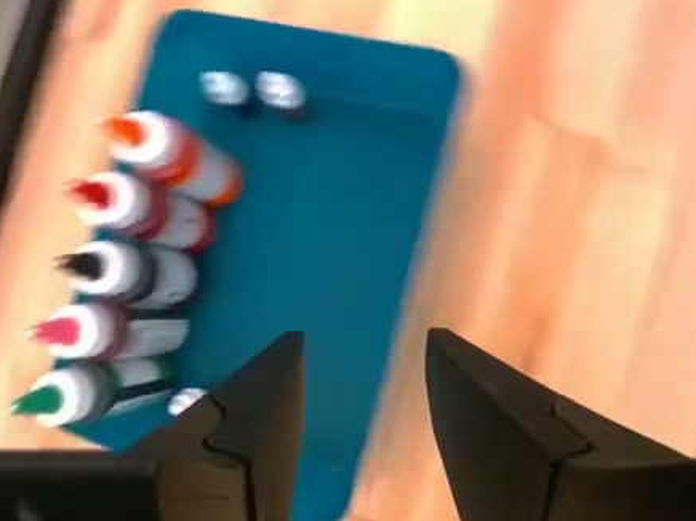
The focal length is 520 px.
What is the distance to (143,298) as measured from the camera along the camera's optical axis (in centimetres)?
27.9

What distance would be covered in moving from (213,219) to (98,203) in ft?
0.320

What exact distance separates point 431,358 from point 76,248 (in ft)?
1.132

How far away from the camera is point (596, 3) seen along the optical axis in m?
0.321

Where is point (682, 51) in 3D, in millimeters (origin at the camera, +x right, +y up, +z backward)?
(194, 122, -310)

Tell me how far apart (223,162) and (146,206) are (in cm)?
6.6

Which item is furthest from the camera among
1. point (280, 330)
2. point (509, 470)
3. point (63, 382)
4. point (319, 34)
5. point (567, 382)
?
point (280, 330)

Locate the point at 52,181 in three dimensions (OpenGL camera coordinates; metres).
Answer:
(-0.223, 0.060, -0.377)

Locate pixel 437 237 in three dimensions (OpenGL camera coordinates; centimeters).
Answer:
(5.5, 1.4, -32.5)

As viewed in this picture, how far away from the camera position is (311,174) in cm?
34.2

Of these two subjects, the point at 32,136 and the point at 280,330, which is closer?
the point at 280,330

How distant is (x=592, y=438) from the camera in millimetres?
62

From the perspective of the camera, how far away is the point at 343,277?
0.332m

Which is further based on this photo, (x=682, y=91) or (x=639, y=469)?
(x=682, y=91)

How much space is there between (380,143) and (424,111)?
1.34 inches

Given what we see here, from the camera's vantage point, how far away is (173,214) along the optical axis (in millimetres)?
291

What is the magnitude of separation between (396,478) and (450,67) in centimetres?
24.0

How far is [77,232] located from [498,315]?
29.8 cm

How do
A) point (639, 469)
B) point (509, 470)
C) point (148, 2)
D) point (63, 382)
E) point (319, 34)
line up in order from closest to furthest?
point (639, 469), point (509, 470), point (63, 382), point (319, 34), point (148, 2)

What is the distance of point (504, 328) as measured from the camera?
0.313 m

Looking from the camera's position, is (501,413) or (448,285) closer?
(501,413)

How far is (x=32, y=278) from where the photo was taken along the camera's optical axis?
14.65 inches

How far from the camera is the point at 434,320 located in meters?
0.320
